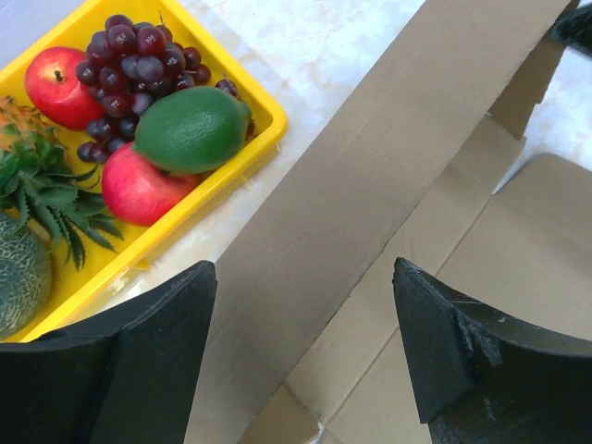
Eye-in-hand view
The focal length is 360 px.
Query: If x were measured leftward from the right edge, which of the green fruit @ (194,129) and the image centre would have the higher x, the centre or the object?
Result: the object
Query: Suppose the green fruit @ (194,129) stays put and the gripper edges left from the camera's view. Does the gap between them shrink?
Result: yes
